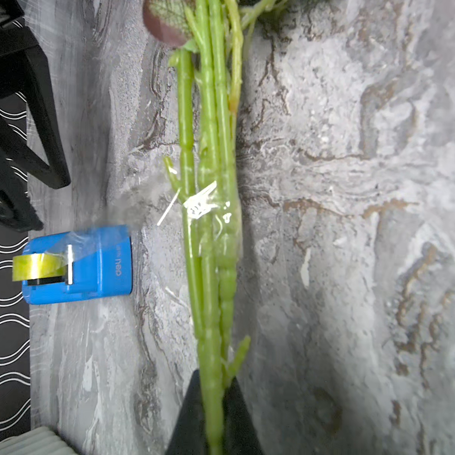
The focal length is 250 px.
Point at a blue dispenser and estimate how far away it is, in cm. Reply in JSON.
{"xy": [96, 263], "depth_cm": 17.6}
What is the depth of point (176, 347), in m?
0.161
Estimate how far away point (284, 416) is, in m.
0.111
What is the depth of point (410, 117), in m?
0.081
